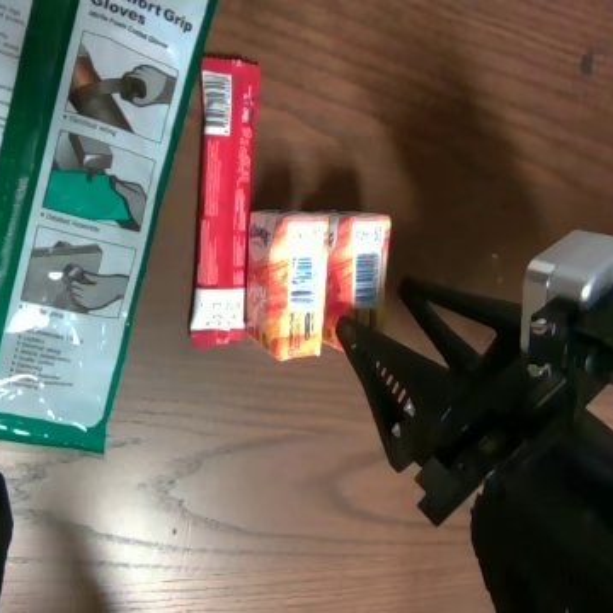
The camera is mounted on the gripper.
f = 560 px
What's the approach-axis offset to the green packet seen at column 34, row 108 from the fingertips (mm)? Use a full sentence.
In the gripper's forward direction, the gap from the tips to the green packet seen at column 34, row 108 measures 204mm.

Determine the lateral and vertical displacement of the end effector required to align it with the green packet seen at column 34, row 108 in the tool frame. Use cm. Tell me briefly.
Move 9.6cm left and 4.2cm up.

